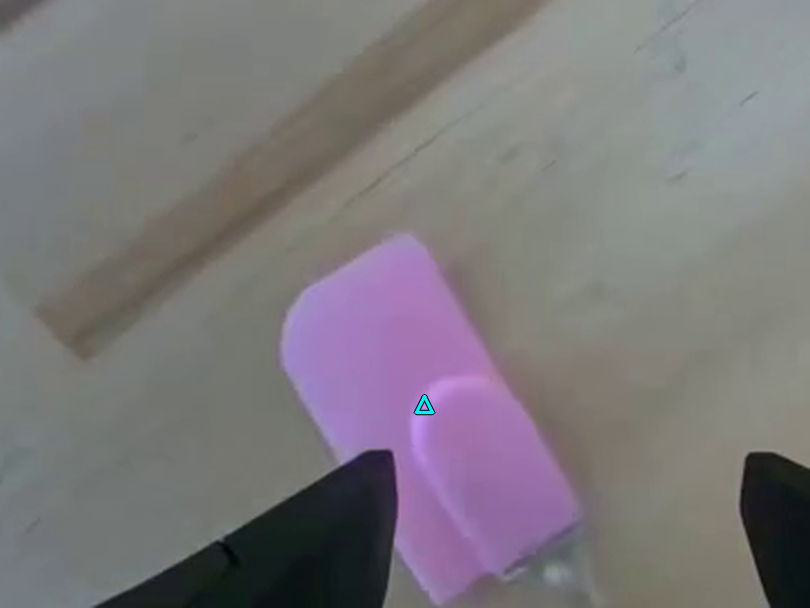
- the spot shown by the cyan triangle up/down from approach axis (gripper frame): up: 0.6 cm
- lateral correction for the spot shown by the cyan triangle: left
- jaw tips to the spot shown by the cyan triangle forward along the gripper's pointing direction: 1.6 cm
